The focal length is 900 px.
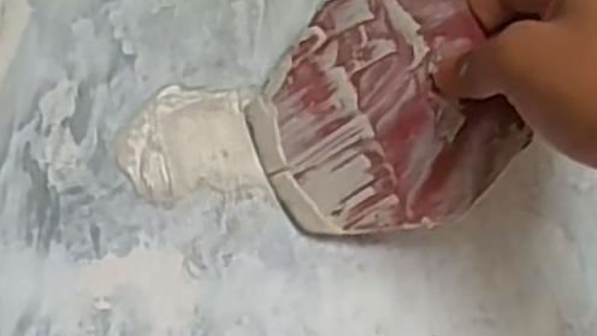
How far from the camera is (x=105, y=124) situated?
370 mm

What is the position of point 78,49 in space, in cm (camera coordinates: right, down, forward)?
(-9.0, -4.9, 37.4)

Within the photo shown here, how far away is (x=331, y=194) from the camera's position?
0.367 meters

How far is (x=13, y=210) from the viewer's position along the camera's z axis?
1.170 feet

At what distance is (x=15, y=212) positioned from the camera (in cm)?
35.6

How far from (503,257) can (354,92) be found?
0.320 feet

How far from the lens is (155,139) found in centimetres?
37.2

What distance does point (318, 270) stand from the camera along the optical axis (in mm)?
370

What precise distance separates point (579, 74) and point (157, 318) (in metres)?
0.185

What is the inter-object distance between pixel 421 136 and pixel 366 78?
0.109 feet

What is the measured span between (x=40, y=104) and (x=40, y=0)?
0.148ft

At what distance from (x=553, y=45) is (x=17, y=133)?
20.9 cm

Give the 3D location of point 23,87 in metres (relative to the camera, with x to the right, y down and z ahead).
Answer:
(-0.111, -0.033, 0.368)

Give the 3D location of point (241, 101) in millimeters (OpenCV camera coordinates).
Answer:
(-24, -28, 381)

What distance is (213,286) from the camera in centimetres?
36.2

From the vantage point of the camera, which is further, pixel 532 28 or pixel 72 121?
pixel 72 121

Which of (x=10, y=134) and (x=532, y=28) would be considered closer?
(x=532, y=28)

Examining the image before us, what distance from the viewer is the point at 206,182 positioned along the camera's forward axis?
0.371m

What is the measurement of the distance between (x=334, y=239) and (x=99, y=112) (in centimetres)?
10.9

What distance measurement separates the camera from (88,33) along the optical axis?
37.7 centimetres
